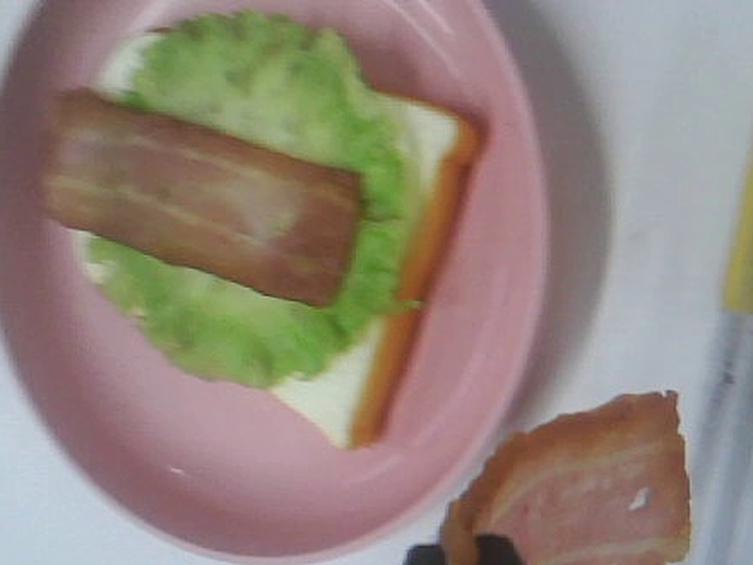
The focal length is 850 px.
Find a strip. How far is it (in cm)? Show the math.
Location: (199, 197)
Edges: (175, 264), (217, 131)
Apparent size = sqrt((217 - 175)^2 + (264 - 131)^2) = 139 px
Real size: about 4.2 cm
Depth = focal length * real size / apparent size = 850 * 4.2 / 139 = 25.7 cm
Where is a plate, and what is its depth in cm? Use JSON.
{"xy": [214, 463], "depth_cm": 29.8}
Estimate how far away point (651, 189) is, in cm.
24.6
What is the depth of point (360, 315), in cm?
25.1
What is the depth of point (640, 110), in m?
0.244
